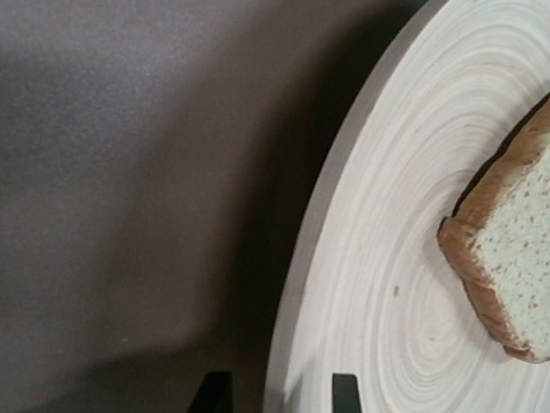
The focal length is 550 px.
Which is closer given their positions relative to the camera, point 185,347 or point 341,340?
point 185,347

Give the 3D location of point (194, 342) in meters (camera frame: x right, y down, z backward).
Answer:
(-0.025, 0.043, -0.174)

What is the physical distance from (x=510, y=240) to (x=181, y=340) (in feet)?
0.564

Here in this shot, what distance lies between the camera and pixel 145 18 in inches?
5.82

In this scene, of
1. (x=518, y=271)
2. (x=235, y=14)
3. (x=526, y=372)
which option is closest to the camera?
(x=235, y=14)

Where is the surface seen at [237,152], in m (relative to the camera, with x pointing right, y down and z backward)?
(-0.012, -0.017, -0.177)

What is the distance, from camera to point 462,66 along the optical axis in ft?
0.697

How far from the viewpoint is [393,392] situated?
241 mm

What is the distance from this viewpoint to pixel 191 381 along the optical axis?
0.575 feet

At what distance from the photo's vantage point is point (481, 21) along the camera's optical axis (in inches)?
7.96

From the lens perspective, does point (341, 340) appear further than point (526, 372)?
No

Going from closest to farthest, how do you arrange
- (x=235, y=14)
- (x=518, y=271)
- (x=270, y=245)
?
1. (x=235, y=14)
2. (x=270, y=245)
3. (x=518, y=271)

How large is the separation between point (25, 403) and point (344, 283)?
100 mm

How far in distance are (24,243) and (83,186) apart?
2.0 centimetres

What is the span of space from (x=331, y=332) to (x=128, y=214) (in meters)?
0.078

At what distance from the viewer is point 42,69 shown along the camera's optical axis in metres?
0.131

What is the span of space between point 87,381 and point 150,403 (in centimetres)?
2.4

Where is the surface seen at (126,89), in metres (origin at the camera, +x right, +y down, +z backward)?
(-0.039, -0.031, -0.147)

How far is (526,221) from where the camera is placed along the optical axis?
263 mm

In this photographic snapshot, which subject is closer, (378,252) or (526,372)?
(378,252)

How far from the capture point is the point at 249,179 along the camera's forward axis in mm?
181

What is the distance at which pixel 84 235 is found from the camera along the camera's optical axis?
0.144 m

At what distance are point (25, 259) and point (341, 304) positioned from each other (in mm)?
100
